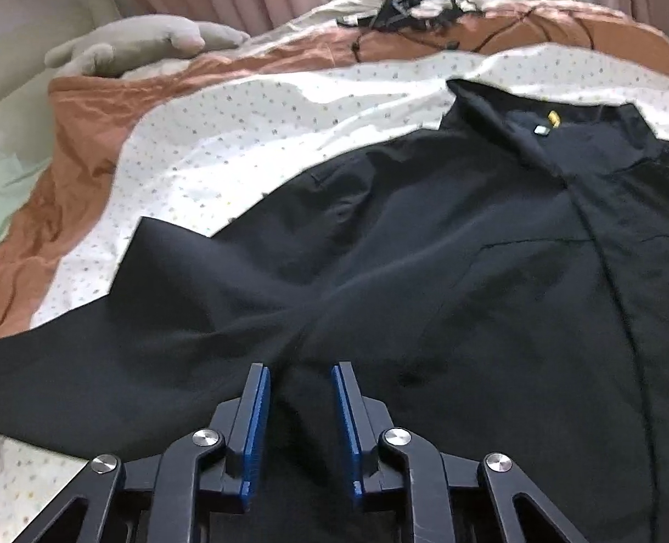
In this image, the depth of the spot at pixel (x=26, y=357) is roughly 9.5 inches.
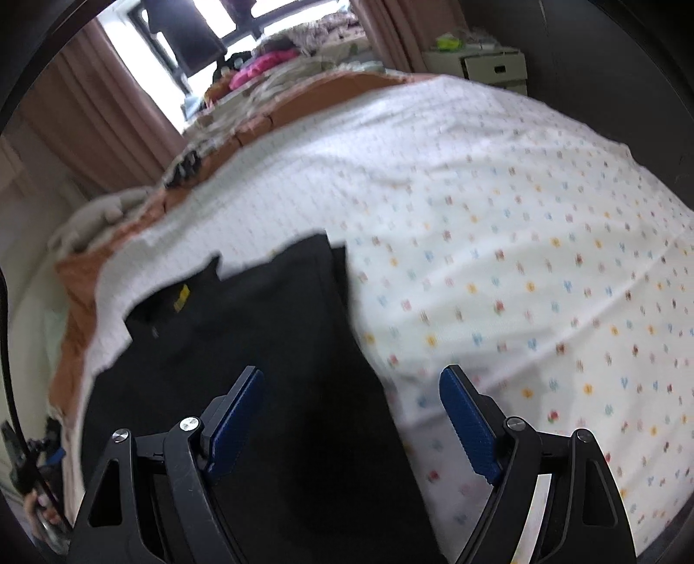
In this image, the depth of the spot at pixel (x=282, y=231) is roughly 13.4 inches.
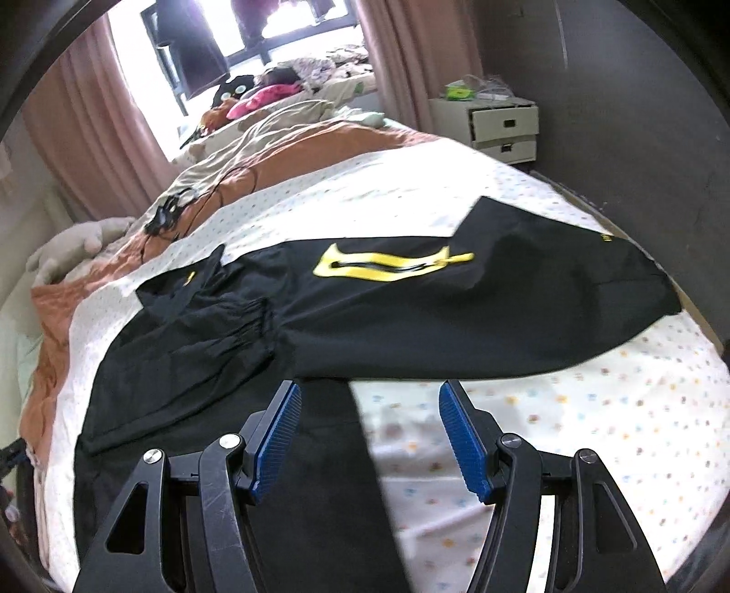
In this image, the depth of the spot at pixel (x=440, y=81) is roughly 40.5 inches.
